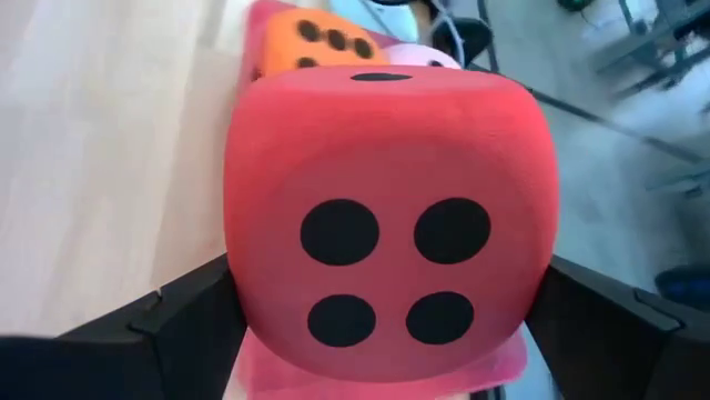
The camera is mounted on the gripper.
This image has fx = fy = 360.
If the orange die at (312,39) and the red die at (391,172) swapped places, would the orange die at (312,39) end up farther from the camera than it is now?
no
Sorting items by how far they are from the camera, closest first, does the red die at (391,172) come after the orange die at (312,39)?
no
